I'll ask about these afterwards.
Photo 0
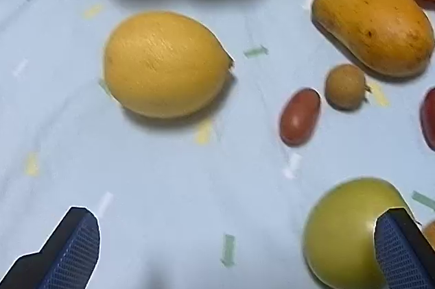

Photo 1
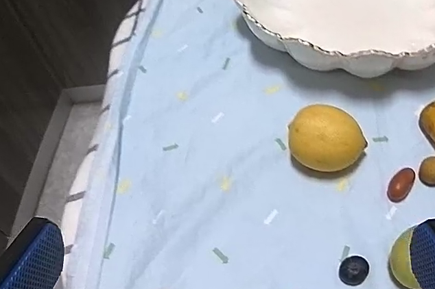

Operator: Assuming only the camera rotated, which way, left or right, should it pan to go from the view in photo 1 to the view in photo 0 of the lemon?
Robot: right
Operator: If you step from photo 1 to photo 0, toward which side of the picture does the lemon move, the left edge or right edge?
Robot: left edge
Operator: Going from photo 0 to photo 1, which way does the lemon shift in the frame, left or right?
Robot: right
